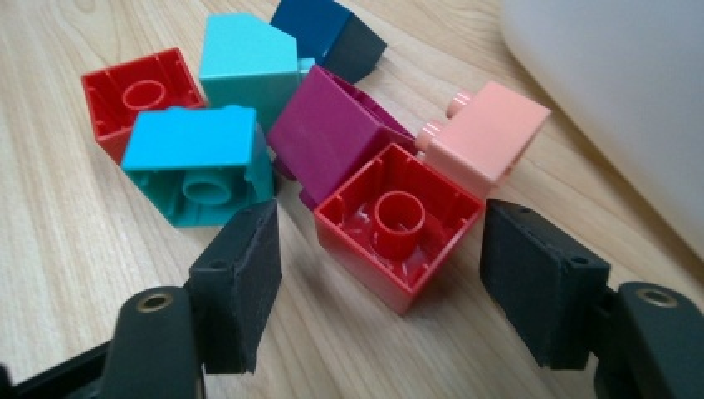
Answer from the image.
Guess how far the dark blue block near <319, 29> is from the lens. In camera coordinates, the dark blue block near <319, 29> has a depth of 0.124 meters.
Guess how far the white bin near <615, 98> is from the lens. In camera coordinates, the white bin near <615, 98> has a depth of 0.107 meters.
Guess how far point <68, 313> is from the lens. In camera coordinates, point <68, 313> has a depth of 0.099 meters.
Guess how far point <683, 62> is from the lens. In camera coordinates, point <683, 62> has a depth of 0.087 meters.
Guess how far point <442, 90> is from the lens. In camera coordinates, point <442, 90> has a depth of 0.146 meters.
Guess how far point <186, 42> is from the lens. In camera coordinates, point <186, 42> has a depth of 0.160 meters.
